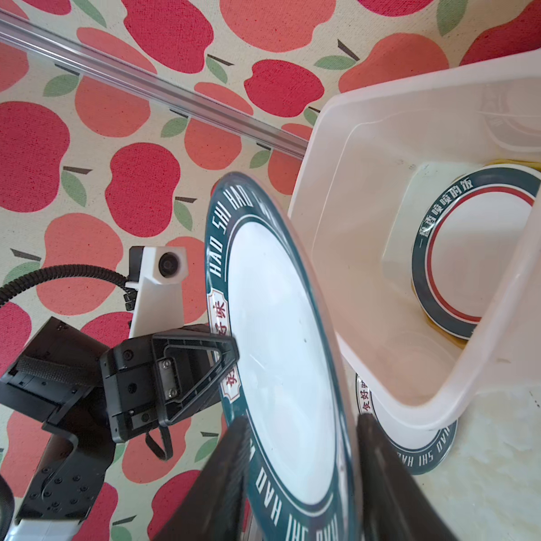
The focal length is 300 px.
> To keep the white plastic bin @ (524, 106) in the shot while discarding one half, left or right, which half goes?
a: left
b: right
a: left
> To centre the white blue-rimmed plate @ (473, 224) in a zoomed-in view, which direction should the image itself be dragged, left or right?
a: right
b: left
b: left
